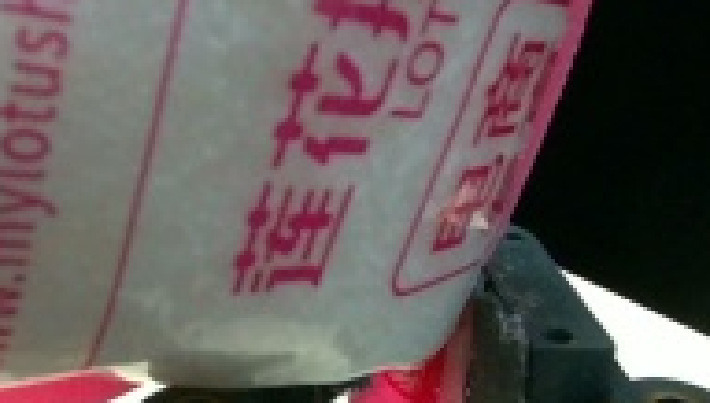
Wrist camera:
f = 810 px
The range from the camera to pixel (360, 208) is 0.065m.
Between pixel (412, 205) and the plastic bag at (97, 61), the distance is 0.029m.
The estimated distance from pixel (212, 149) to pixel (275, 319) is 0.018m.
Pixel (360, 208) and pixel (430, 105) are 0.010m apart.
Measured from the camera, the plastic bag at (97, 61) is 0.049m away.
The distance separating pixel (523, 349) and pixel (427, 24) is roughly 0.032m.
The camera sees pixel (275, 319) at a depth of 0.067m.
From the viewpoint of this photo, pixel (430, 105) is 0.063m away.
